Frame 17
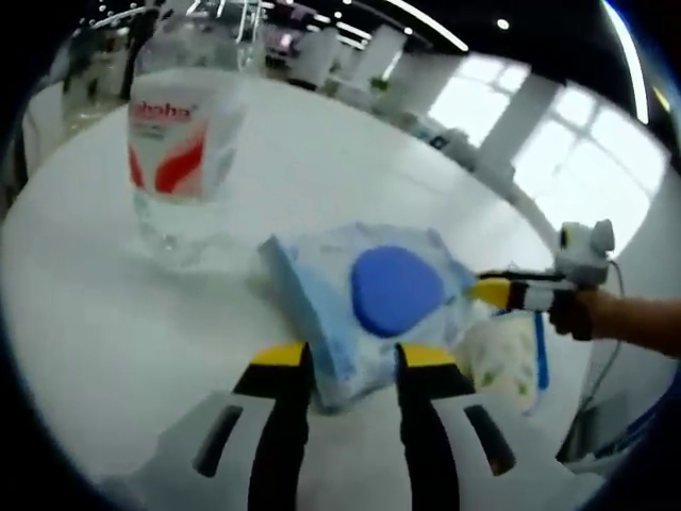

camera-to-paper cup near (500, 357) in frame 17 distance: 13.1 cm
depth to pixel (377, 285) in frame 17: 16.7 cm
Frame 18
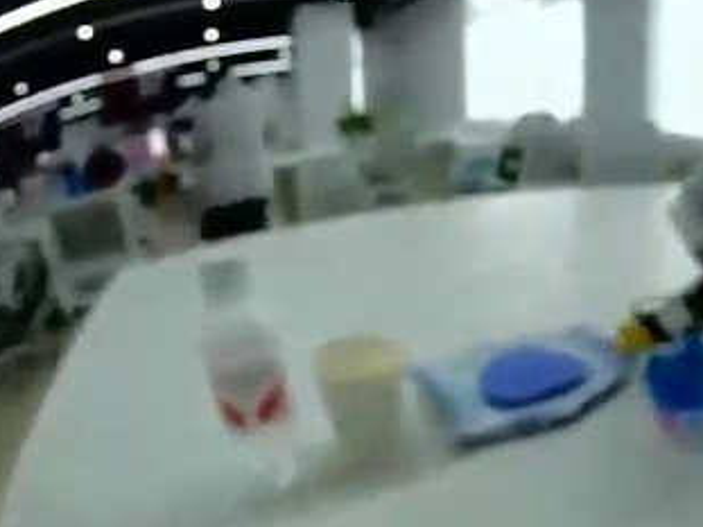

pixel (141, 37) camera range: 551.1 cm
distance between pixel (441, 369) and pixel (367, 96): 677.7 cm
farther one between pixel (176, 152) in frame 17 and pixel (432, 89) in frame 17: pixel (432, 89) in frame 17
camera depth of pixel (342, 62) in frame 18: 577.8 cm
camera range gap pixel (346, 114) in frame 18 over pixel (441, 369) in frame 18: 346.6 cm
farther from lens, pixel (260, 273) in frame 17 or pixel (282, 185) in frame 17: pixel (282, 185) in frame 17
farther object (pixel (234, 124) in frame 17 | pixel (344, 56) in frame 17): pixel (344, 56) in frame 17
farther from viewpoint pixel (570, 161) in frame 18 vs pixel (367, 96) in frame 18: pixel (367, 96) in frame 18
